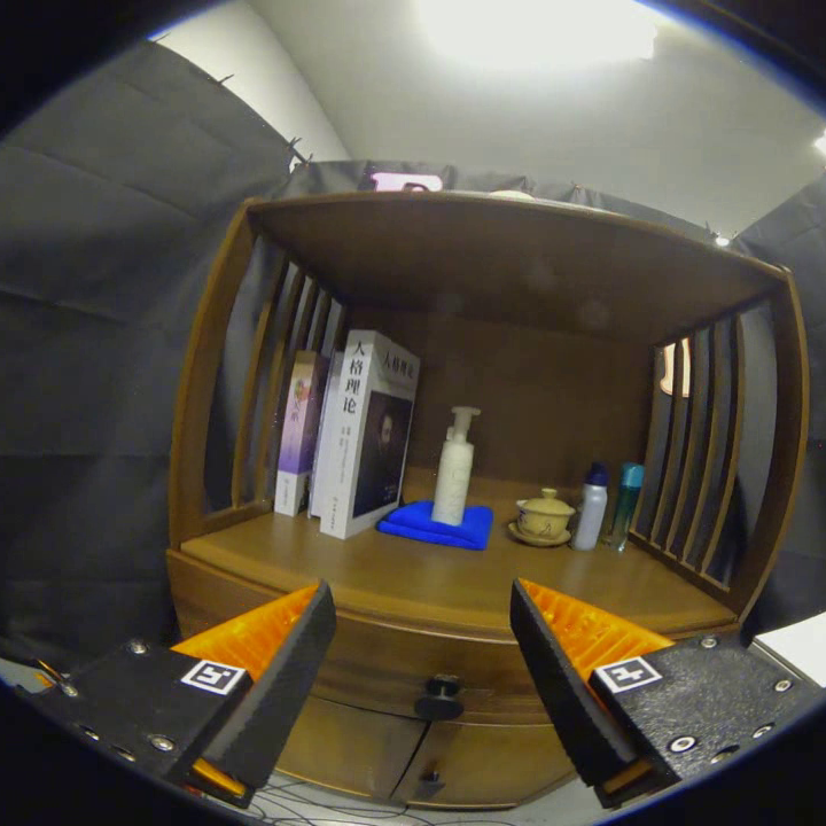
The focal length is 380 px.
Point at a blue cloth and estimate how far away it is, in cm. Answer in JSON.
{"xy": [406, 523], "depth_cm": 45.5}
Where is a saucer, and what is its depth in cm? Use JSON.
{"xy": [534, 540], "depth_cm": 45.2}
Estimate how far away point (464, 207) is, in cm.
25.7
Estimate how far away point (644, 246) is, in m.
0.247
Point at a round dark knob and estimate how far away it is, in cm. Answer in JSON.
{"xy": [442, 684], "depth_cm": 22.9}
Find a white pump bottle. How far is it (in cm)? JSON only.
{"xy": [452, 480], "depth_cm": 49.4}
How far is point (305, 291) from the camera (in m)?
0.463
